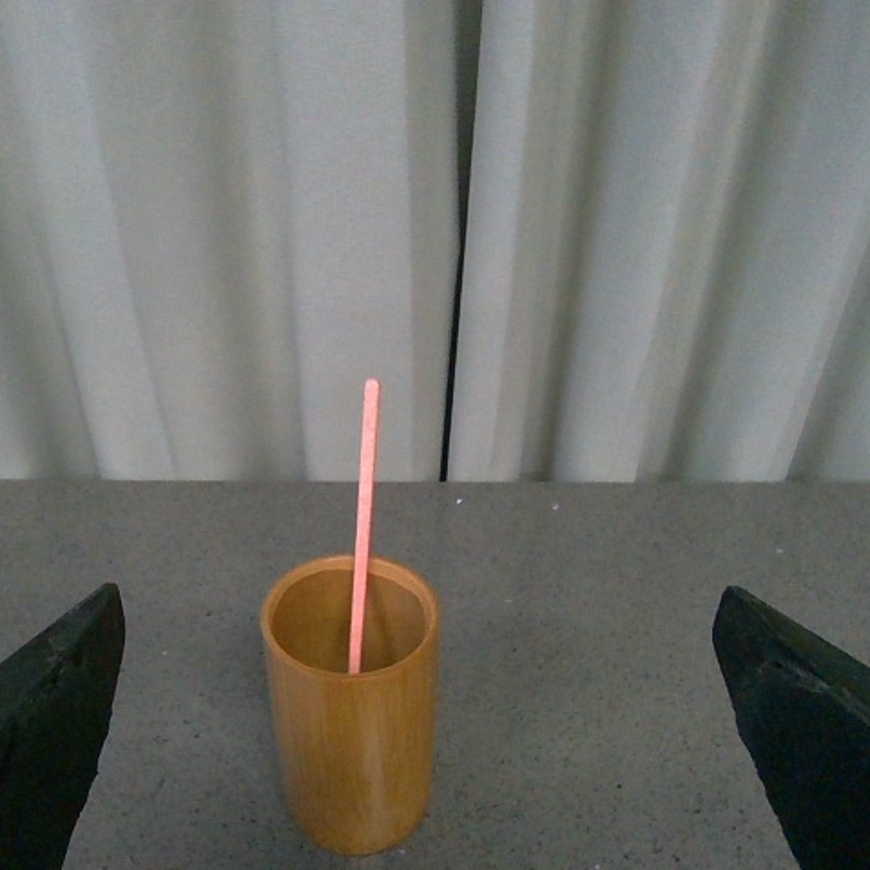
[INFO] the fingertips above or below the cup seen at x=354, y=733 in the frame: Above
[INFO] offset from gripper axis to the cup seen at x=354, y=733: Left by 5mm, down by 190mm
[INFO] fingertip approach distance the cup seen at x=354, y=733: 128mm
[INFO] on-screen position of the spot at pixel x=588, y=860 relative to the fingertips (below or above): Below
